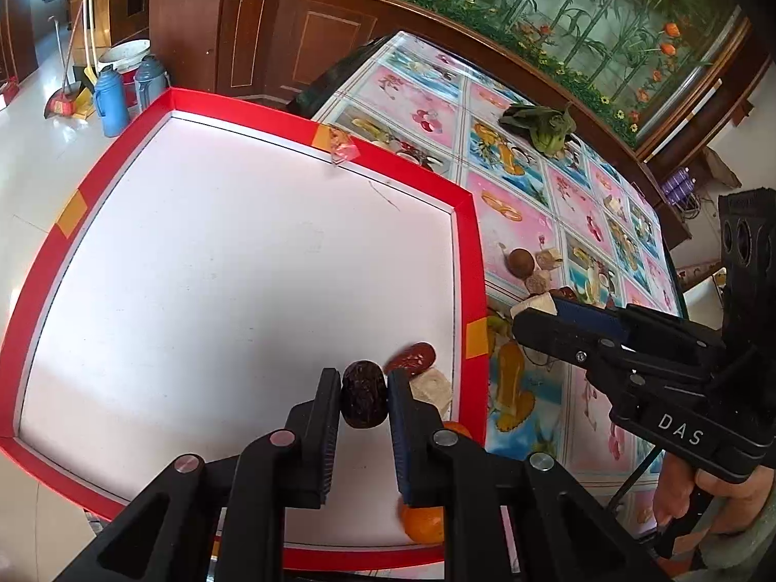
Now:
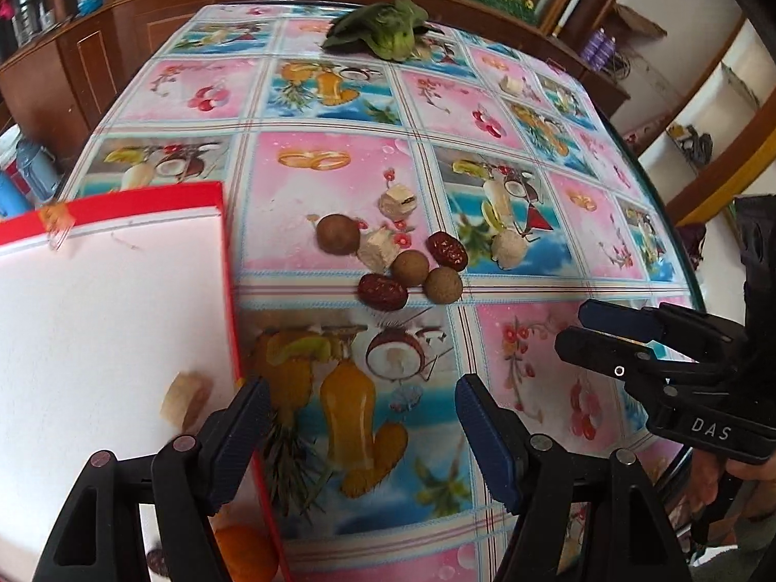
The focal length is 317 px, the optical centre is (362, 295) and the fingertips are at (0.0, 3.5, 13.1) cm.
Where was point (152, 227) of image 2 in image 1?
[402, 196]
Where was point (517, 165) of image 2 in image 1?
[606, 264]
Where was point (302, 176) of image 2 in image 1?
[495, 215]
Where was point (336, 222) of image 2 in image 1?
[526, 255]
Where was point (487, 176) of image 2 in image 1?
[590, 265]
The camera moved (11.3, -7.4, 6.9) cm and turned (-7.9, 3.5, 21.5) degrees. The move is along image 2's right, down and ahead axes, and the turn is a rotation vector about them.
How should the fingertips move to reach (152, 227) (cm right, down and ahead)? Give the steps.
In image 1: (402, 196)
Lens distortion: too large to triangulate
Depth by eye: about 16.3 cm
Right of the camera: about -13.1 cm
Down from the camera: about -4.2 cm
From the fingertips = (right, down, depth) - fingertips = (-13.1, -4.2, 16.3) - (0.0, 3.5, 13.1) = (-13.1, -7.7, 3.2) cm
Between the fingers? no
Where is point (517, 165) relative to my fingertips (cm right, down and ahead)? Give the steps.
In image 1: (606, 264)
Lens distortion: too large to triangulate
Depth by eye: about 27.1 cm
Right of the camera: about 15.5 cm
Down from the camera: about -13.0 cm
From the fingertips = (right, down, depth) - fingertips = (15.5, -13.0, 27.1) - (0.0, 3.5, 13.1) = (15.5, -16.5, 14.0) cm
Between the fingers? no
